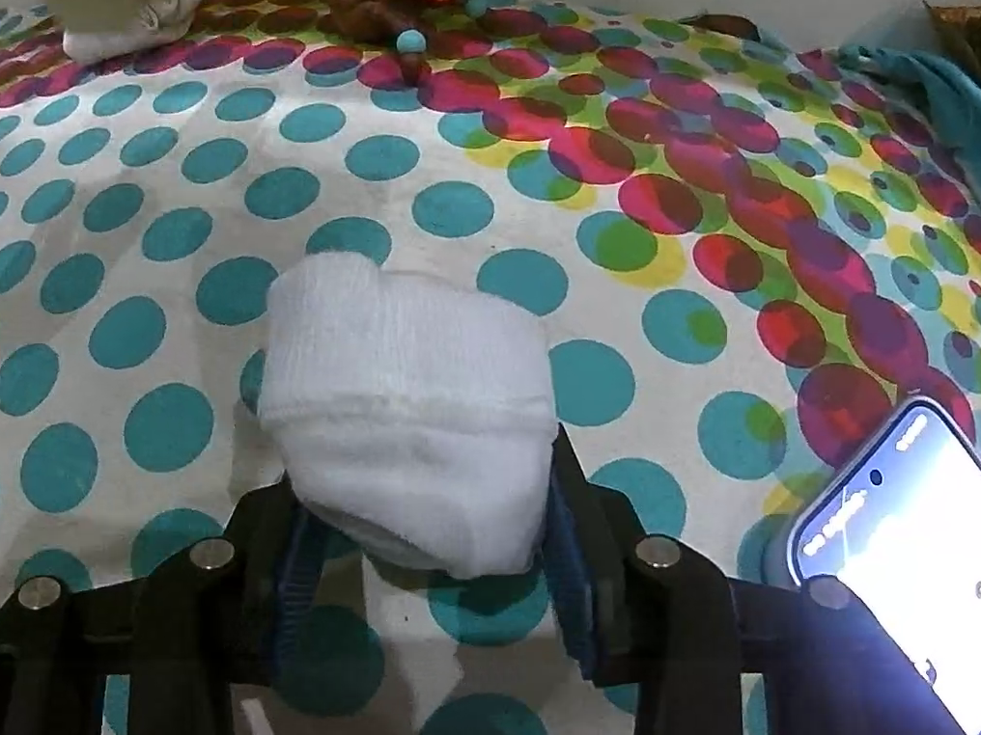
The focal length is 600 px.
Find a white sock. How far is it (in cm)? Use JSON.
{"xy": [409, 410], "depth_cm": 8.0}
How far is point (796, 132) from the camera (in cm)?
20.5
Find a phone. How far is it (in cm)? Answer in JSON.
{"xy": [918, 528], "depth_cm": 9.5}
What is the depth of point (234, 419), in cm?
13.4
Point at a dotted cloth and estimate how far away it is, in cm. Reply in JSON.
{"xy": [747, 249], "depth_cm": 16.5}
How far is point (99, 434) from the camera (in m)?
0.131
